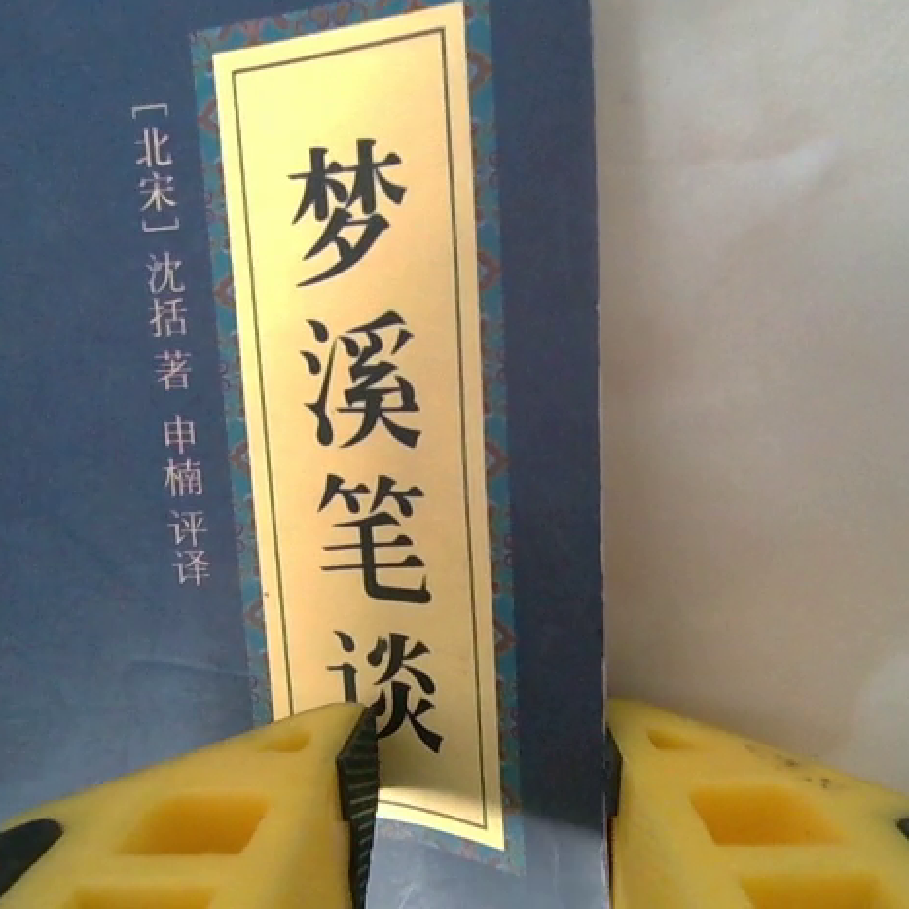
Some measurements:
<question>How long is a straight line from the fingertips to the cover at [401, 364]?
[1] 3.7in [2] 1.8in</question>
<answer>2</answer>
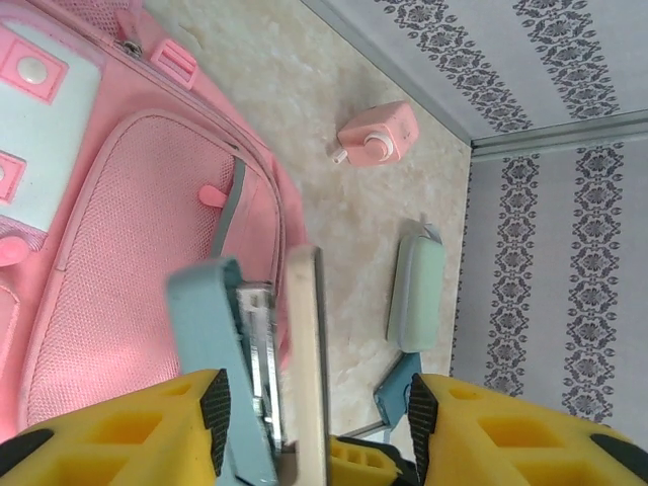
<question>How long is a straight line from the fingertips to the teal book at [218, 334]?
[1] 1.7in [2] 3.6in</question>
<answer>2</answer>
